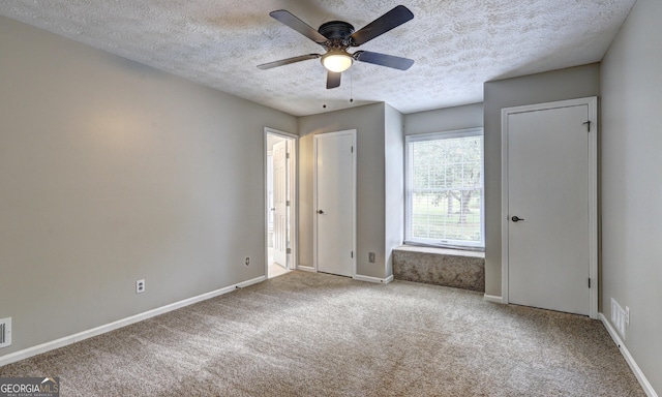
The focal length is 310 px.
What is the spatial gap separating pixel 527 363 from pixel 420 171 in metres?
2.97

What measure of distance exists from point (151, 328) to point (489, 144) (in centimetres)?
389

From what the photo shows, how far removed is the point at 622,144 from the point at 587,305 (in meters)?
1.60

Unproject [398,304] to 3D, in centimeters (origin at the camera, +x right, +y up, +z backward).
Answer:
(74, -116, -345)

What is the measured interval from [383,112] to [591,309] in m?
3.15

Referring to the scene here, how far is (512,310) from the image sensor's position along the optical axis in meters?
3.23

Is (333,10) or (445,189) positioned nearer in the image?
(333,10)

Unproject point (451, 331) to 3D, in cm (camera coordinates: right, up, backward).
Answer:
(106, -117, -277)

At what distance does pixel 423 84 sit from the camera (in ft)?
11.9

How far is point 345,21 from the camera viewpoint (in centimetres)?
230

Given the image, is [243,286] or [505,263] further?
[243,286]

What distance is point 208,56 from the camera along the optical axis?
2885 mm

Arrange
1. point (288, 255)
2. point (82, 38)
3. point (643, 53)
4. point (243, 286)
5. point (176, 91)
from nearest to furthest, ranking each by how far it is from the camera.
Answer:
point (643, 53) < point (82, 38) < point (176, 91) < point (243, 286) < point (288, 255)

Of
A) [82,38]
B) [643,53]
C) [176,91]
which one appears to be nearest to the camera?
[643,53]

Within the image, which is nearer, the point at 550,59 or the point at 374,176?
the point at 550,59

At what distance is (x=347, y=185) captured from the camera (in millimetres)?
4602

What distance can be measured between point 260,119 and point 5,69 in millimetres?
2528

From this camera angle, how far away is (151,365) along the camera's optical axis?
2211 millimetres

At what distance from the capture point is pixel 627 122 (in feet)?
7.55

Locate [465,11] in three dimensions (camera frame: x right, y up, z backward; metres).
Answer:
(0.94, 1.30, -2.19)

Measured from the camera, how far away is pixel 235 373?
211 cm

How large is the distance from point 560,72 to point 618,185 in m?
1.34

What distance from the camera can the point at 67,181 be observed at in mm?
2523
